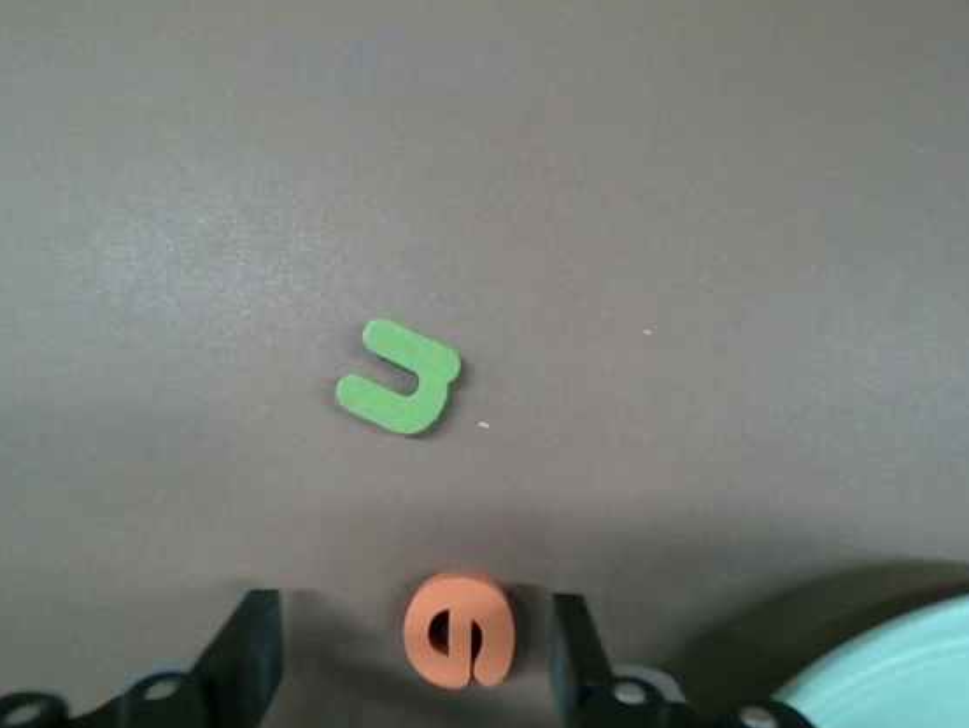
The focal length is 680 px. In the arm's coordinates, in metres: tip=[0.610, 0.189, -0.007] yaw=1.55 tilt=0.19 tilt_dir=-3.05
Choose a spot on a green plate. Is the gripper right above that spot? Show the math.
Green plate: pixel (917, 695)
Going straight down, the gripper lands at: (420, 627)
Gap right in the picture ≈ 0.112 m
Gap up in the picture ≈ -0.014 m
Picture right, in the arm's axes = (cos(yaw), sin(yaw)) = (cos(1.55), sin(1.55)) = (0.021, 1.000)
Picture up, in the arm's axes = (-sin(yaw), cos(yaw)) = (-1.000, 0.021)
Move = gap right × picture right + gap up × picture up = 0.112 × (0.021, 1.000) + (-0.014) × (-1.000, 0.021) = (0.016, 0.112) m
Target = tip + move = (0.610, 0.189) + (0.016, 0.112) = (0.626, 0.301) m
Distance to move = √(0.016² + 0.112²) = 0.113 m
Lined up (within 0.02 m)? 0.113 ≥ 0.02, so no
